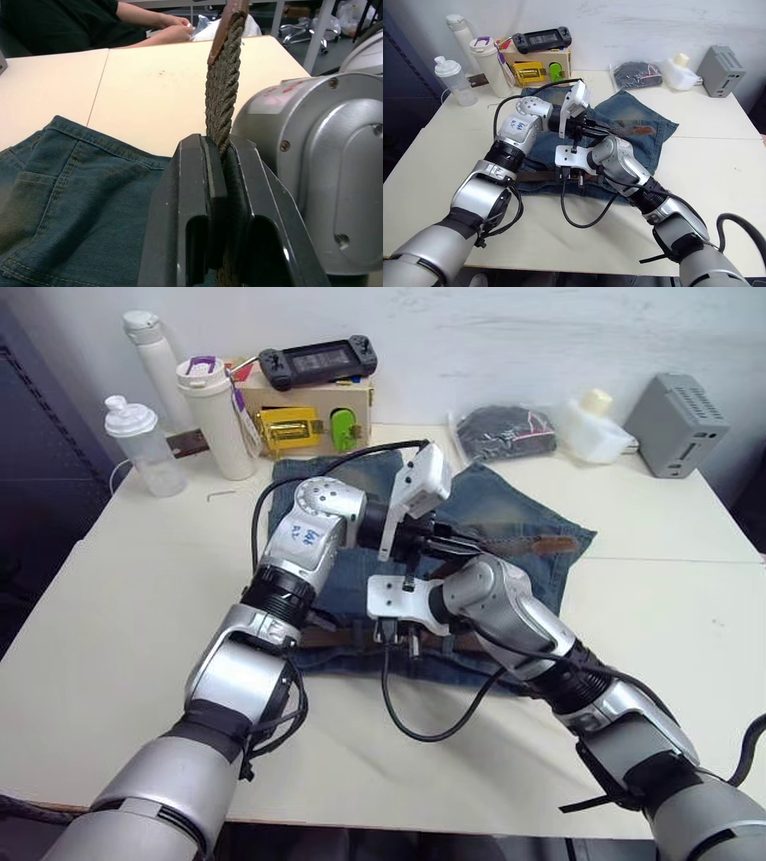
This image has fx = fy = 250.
Of the person at (x=86, y=18) and the surface at (x=338, y=87), the shallower in depth is the surface at (x=338, y=87).
From the surface at (x=31, y=197) to the person at (x=86, y=18) it is 75.9 centimeters.
In this image, the depth of the surface at (x=286, y=204) is roughly 6.2 centimeters.
The range from the camera to the surface at (x=31, y=197) is 24.9 centimeters.
The surface at (x=100, y=219) sits 25.9 centimeters from the camera.
The direct distance between the surface at (x=273, y=117) and the surface at (x=166, y=201) works out to 7.7 centimeters.
Measured from the camera, the farther of the surface at (x=230, y=175) and the surface at (x=273, y=117) is the surface at (x=273, y=117).
